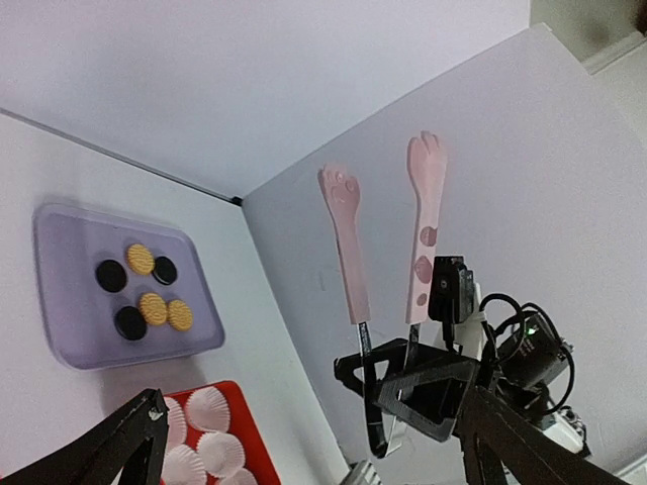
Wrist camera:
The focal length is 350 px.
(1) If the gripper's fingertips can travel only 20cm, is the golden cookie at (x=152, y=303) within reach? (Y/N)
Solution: N
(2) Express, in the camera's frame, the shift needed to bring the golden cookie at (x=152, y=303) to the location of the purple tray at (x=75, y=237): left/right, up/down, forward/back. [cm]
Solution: left by 8.9cm, up by 9.3cm, back by 6.1cm
